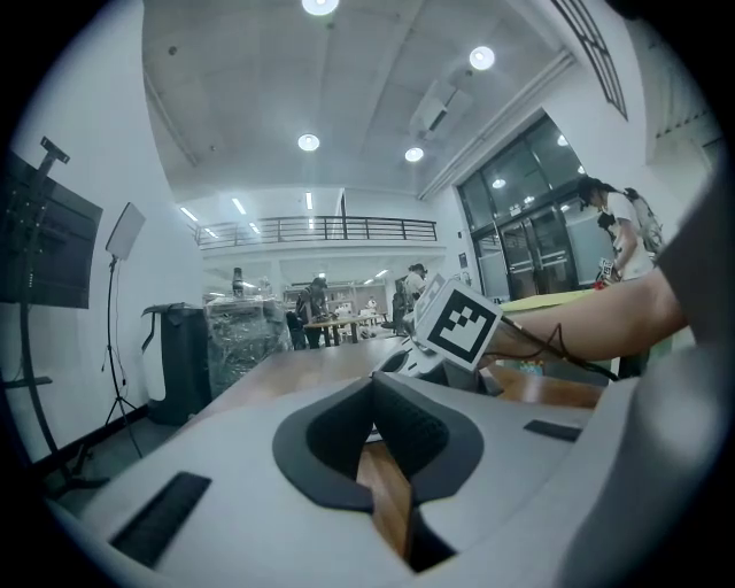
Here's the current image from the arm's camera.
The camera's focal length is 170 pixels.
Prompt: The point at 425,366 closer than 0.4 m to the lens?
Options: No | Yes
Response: Yes

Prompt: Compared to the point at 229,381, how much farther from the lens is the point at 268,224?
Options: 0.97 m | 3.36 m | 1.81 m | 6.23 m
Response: 3.36 m

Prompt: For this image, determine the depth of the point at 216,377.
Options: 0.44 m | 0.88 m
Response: 0.88 m

